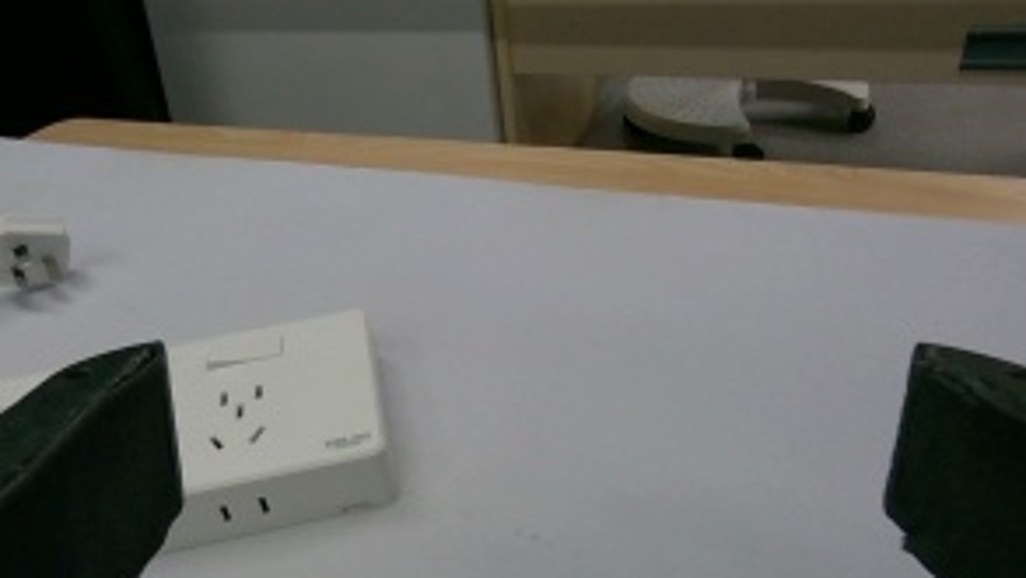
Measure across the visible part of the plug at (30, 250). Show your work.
True span ~ 3.6 cm
Edge pixels: (26, 289), (34, 223)
Apparent span = sqrt((34 - 26)**2 + (289 - 223)**2) = 66 px
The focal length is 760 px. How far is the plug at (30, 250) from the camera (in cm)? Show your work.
Distance = focal length * true span / apparent span = 760 * 3.6 / 66 = 41.5 cm
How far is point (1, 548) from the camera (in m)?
0.06
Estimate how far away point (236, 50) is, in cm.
165.7
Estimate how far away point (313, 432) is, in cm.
25.4
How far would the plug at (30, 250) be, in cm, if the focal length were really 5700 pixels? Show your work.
Distance = focal length * true span / apparent span = 5700 * 3.6 / 66 = 310.9 cm
